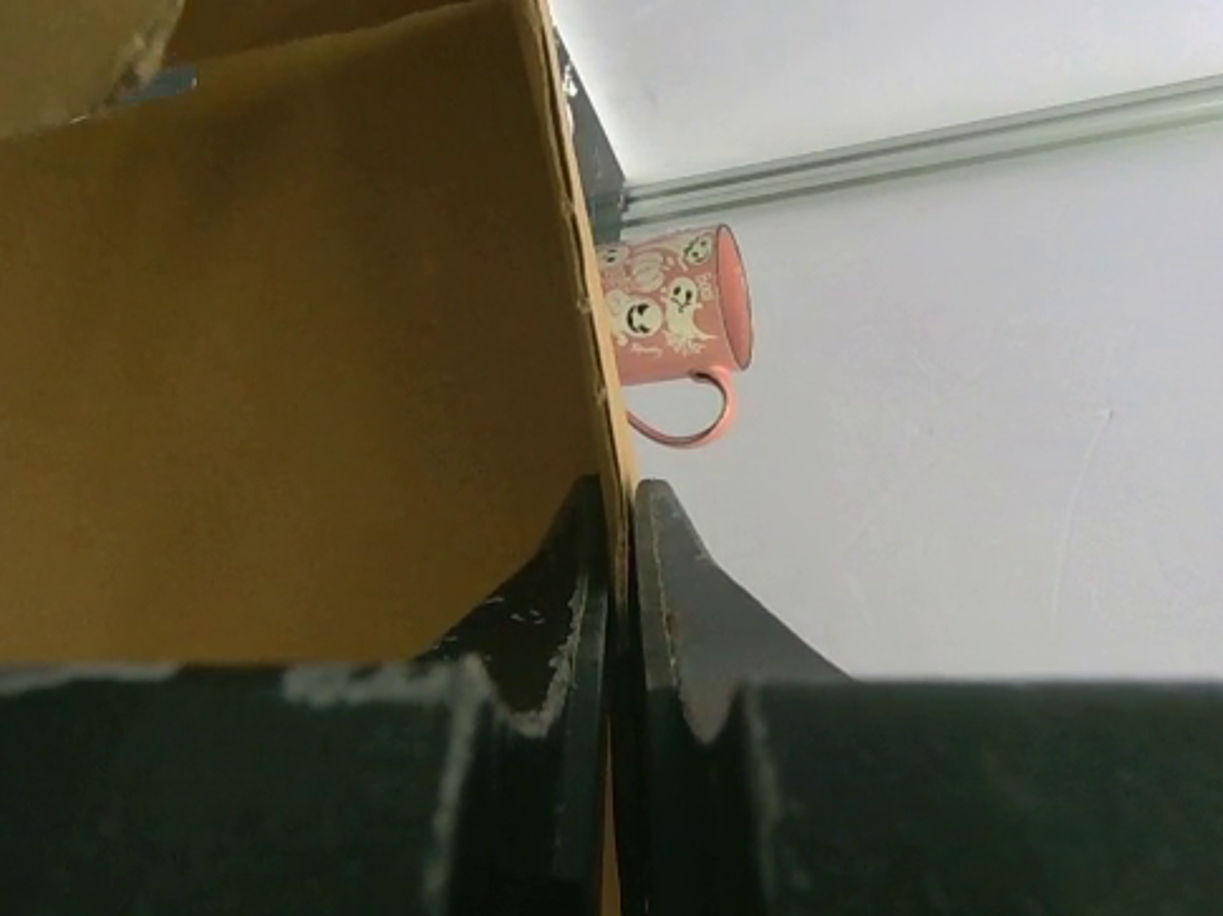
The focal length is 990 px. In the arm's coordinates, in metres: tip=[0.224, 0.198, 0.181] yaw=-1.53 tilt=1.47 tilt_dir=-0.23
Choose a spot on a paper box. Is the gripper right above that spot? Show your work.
Paper box: pixel (195, 387)
Going straight down, the gripper lands at: (342, 530)
Gap right in the picture: about -0.015 m
Gap up in the picture: about 0.025 m
Picture right, in the arm's axes = (cos(yaw), sin(yaw)) = (cos(-1.53), sin(-1.53)) = (0.041, -0.999)
Picture up, in the arm's axes = (-sin(yaw), cos(yaw)) = (0.999, 0.041)
Move = gap right * picture right + gap up * picture up = -0.015 * (0.041, -0.999) + 0.025 * (0.999, 0.041) = (0.024, 0.016) m
Target = tip + move = (0.224, 0.198) + (0.024, 0.016) = (0.248, 0.214) m
Length of the move = sqrt(0.024^2 + 0.016^2) = 0.029 m
Lined up (within 0.02 m)? 0.029 >= 0.02, so no
